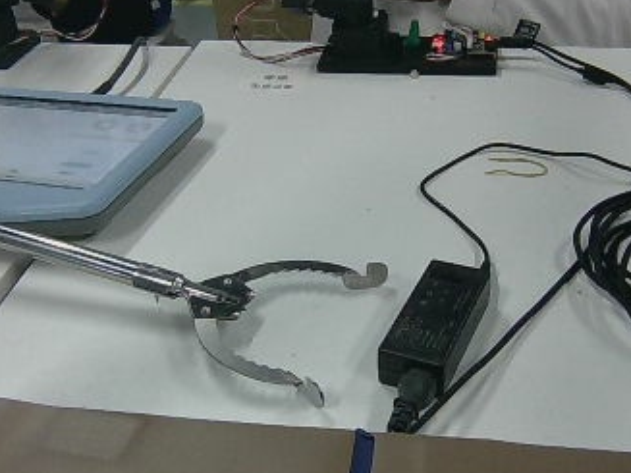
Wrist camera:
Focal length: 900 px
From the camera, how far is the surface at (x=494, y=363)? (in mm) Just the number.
588
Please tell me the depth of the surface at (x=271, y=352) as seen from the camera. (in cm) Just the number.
61.2
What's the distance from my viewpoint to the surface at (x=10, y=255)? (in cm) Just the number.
73.0
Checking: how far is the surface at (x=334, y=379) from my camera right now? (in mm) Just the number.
585
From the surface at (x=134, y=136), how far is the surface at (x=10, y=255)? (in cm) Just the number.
16.2
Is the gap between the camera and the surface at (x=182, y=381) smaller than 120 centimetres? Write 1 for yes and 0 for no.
1
